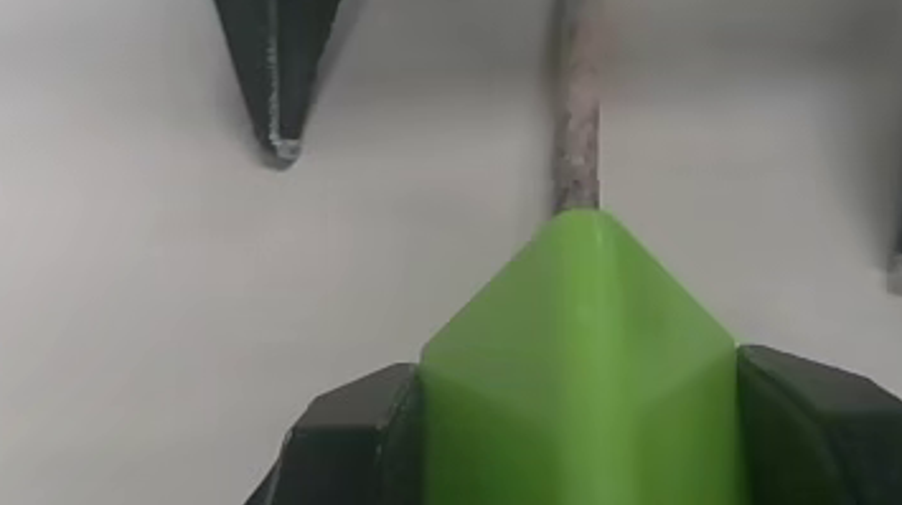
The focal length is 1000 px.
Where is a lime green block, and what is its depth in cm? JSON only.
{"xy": [578, 384], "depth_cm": 7.8}
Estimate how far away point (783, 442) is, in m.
0.079
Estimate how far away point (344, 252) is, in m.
0.105
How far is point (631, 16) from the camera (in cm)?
12.1
